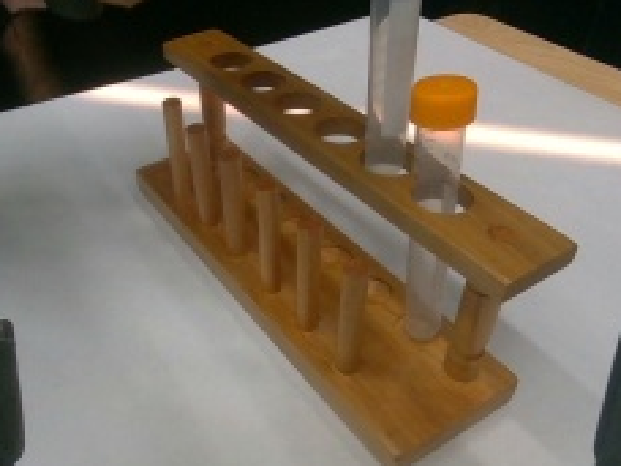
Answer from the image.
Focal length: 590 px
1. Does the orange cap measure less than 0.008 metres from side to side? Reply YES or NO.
NO
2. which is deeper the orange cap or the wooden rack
wooden rack
